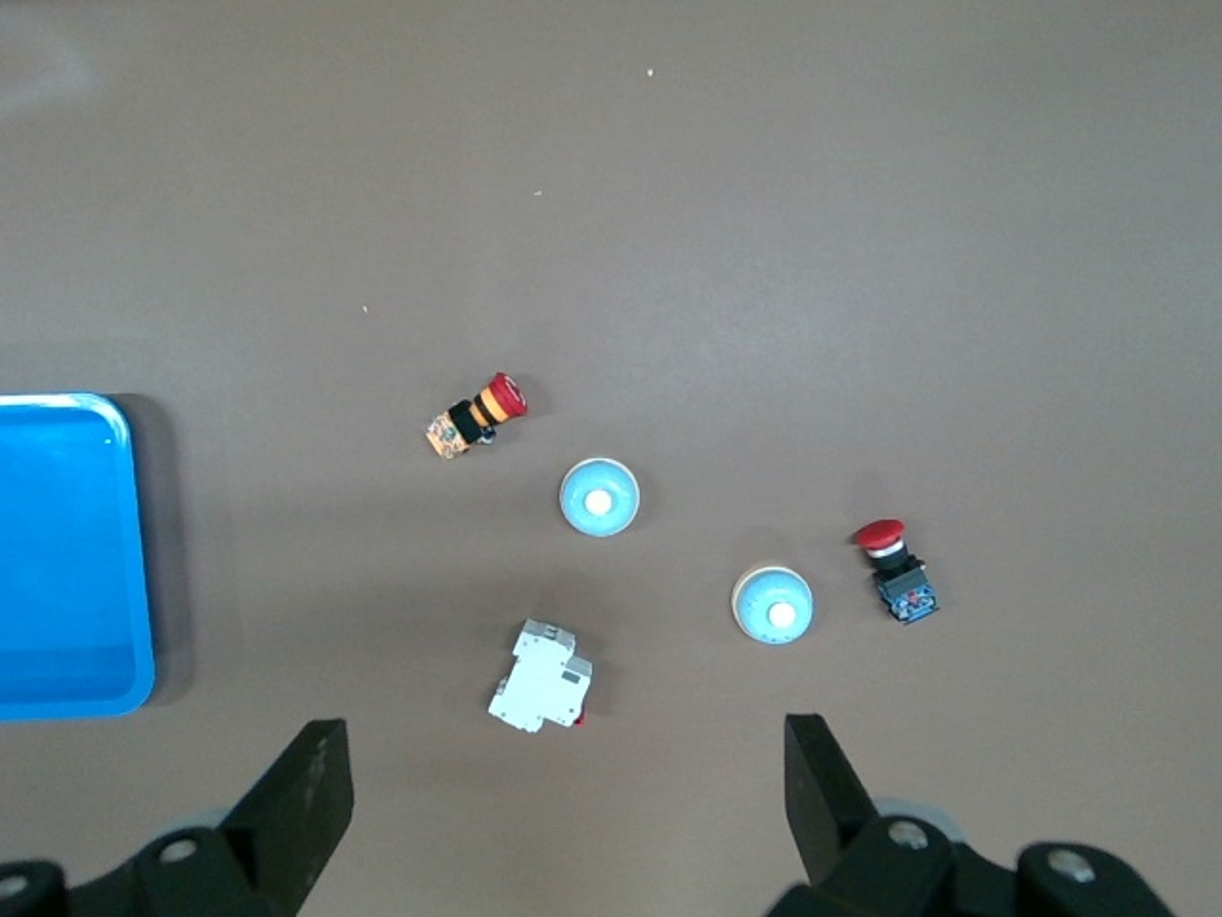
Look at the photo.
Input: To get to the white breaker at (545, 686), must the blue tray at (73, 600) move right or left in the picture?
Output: Right.
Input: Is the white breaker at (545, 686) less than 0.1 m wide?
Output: Yes.
